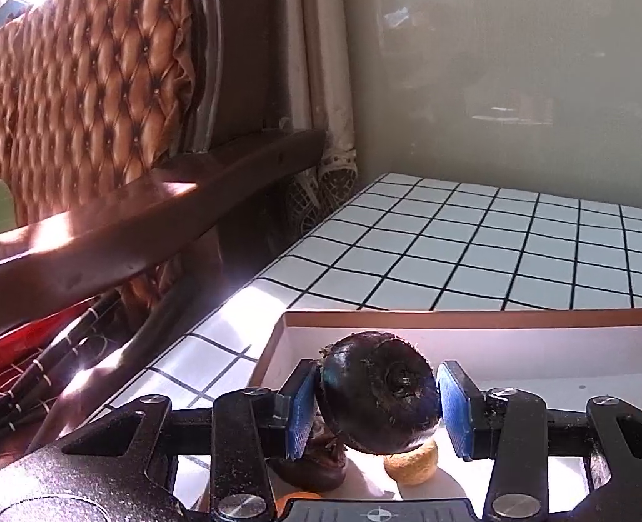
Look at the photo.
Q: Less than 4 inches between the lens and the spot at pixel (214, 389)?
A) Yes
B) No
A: B)
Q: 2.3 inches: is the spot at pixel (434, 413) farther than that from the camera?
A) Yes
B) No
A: A)
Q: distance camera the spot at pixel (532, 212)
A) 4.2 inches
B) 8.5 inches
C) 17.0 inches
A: C)
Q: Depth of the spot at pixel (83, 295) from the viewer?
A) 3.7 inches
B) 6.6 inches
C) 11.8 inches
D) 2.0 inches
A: C)
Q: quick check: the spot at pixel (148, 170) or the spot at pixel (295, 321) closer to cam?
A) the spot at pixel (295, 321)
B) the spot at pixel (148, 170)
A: A)
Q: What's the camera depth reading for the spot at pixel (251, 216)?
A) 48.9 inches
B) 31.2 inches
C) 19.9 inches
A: C)
